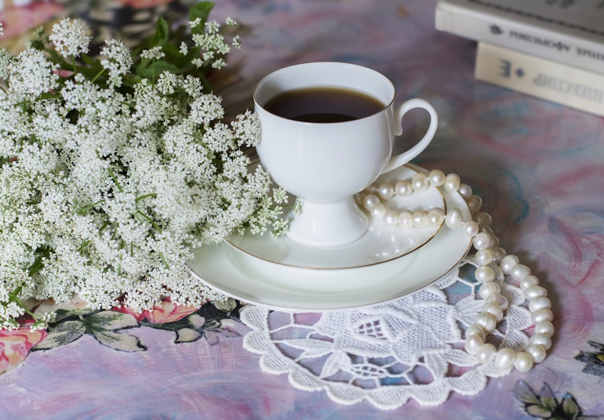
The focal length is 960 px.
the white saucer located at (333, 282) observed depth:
22 in.
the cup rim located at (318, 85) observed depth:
24 in.
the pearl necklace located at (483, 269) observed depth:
22 in.
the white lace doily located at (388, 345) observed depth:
21 in.
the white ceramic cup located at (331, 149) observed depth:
21 in.
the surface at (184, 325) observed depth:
22 in.
